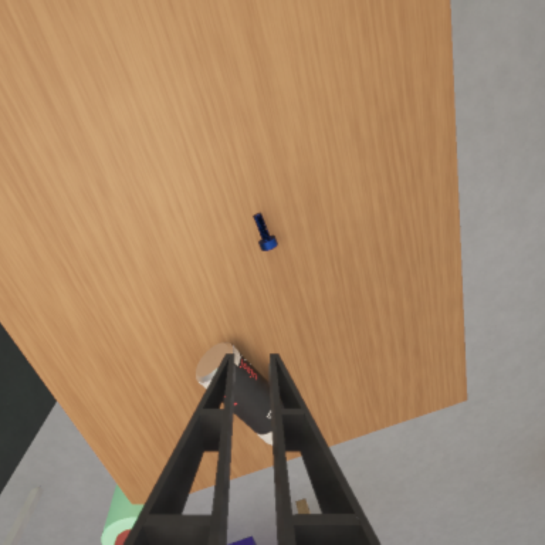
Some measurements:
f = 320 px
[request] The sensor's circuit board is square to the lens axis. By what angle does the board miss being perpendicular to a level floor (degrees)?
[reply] Around 66 deg.
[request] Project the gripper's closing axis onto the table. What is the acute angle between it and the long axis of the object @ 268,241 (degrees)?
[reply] Around 69 deg.
